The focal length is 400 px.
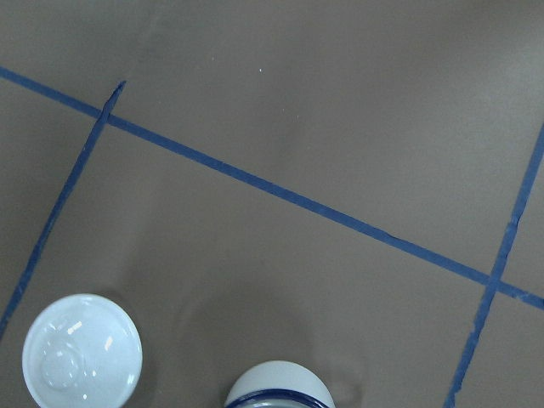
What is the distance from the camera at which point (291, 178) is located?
37.4 centimetres

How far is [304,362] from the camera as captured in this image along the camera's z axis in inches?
13.88

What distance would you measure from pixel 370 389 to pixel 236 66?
12.84 inches

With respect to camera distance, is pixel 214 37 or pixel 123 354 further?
pixel 214 37

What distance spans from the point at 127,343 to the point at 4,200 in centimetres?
18.7

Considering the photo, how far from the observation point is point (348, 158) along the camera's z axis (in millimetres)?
374

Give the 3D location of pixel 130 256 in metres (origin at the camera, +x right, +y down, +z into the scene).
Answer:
(-0.133, 0.047, 0.371)

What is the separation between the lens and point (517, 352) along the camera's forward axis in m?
0.346

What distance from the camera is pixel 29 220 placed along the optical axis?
1.244 ft

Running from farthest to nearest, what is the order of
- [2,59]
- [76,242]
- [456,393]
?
[2,59] → [76,242] → [456,393]

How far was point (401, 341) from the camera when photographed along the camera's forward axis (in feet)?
1.153

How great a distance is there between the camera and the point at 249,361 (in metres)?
0.354

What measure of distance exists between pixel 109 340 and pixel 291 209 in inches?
7.84

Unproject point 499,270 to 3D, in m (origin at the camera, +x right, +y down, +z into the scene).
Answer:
(0.205, 0.058, 0.356)

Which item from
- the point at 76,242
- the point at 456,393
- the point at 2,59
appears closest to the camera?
the point at 456,393

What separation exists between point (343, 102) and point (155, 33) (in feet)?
0.661

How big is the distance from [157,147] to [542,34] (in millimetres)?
389

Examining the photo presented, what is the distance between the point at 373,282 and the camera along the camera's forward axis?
1.177ft

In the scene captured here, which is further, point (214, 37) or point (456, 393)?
point (214, 37)

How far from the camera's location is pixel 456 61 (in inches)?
15.00

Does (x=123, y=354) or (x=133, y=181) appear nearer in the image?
(x=123, y=354)

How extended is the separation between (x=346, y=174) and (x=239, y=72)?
0.146 meters

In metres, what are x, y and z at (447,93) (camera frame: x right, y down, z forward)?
(0.167, -0.108, 0.378)
